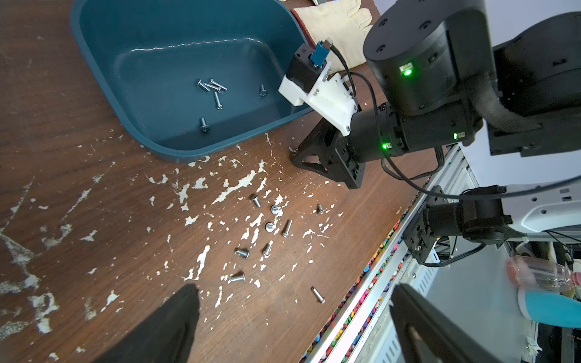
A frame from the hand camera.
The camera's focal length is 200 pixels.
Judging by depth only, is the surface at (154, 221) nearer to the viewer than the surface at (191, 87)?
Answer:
Yes
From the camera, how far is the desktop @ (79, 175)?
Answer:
19.3 cm
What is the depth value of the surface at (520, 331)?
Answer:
55.9 cm
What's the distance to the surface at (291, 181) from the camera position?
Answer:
30.7 cm
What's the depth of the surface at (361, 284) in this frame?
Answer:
33.7 cm
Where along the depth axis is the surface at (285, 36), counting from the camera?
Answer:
29.4 cm
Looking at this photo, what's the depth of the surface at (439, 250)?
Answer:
45.4 cm
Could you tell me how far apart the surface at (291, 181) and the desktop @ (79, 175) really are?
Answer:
23.2 cm
